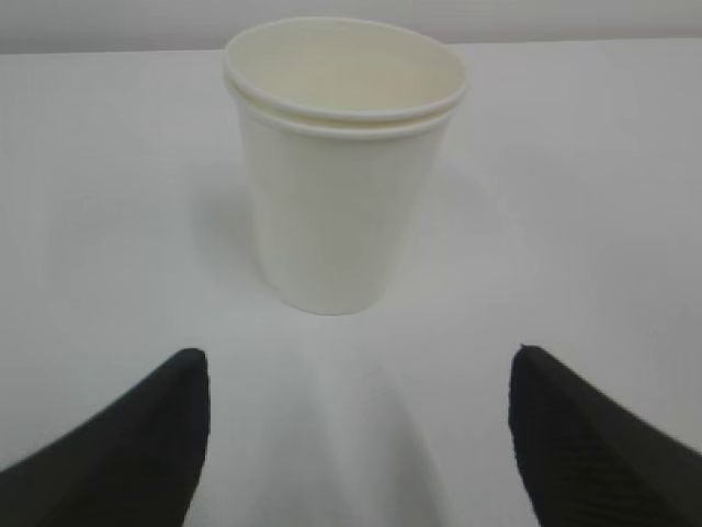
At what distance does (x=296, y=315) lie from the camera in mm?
203

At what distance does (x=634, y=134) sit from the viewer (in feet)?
1.140

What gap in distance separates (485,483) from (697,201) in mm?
219

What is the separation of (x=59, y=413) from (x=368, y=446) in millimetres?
93

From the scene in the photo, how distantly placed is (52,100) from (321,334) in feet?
0.731

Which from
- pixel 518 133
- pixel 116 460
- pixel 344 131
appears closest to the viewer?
pixel 116 460

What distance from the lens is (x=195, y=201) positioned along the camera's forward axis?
0.250 m

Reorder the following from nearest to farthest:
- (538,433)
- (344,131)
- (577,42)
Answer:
(538,433), (344,131), (577,42)

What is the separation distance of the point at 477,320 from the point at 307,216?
84 mm

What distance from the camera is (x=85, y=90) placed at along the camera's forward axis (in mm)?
319

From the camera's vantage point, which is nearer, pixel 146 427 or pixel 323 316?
pixel 146 427

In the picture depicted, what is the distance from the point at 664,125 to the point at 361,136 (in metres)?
0.302

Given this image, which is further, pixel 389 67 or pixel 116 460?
pixel 389 67

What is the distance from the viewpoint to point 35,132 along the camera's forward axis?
11.02 inches

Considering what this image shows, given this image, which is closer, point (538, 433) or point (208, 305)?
point (538, 433)

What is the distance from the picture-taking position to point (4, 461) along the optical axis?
150 mm

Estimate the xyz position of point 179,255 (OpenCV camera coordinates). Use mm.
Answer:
(-70, 4, 222)

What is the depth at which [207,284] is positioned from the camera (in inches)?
8.28

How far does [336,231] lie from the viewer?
0.570 ft

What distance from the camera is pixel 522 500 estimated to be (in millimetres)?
157

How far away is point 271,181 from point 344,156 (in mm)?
28

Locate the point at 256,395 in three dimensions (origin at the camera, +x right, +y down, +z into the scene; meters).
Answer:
(-0.031, 0.048, 0.175)

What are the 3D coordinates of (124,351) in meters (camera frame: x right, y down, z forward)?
(-0.076, 0.036, 0.182)
